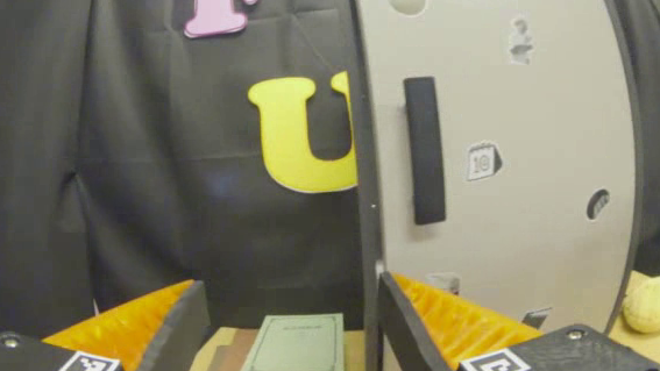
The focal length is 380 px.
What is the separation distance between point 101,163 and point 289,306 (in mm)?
677

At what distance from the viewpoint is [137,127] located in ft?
2.981

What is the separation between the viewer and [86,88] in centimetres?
89.2

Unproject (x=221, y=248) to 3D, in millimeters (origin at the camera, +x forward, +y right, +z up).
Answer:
(951, -277, -199)

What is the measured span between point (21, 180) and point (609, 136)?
118.5 centimetres

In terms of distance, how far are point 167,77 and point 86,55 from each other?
0.311 m

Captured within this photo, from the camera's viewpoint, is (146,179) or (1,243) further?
(146,179)

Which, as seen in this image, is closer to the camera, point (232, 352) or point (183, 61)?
point (232, 352)

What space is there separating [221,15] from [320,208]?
0.666 m

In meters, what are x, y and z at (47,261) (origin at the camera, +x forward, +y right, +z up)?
(0.758, -0.710, -0.281)

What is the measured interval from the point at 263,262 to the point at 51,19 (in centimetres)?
100.2

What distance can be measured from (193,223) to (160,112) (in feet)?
1.166

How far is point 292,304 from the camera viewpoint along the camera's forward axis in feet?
3.162

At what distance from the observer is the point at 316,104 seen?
0.924 m

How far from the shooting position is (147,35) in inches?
35.71

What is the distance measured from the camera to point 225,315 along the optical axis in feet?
3.222

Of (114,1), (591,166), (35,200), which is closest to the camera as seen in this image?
(591,166)

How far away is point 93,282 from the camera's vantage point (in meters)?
0.936

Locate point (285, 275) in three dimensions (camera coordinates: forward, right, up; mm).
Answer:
(954, -109, -272)

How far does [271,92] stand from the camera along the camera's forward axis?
2.994ft

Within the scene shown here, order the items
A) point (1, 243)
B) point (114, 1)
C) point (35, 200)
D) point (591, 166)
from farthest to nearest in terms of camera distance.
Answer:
point (114, 1) > point (35, 200) > point (1, 243) > point (591, 166)

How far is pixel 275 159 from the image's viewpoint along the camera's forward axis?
3.026 ft

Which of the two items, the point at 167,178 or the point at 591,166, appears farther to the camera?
the point at 167,178
